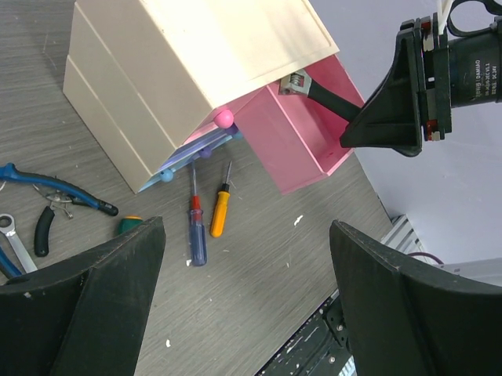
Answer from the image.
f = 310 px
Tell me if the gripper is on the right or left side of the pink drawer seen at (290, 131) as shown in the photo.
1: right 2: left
2: left
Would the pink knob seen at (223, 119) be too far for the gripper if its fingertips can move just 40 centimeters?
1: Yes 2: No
2: No
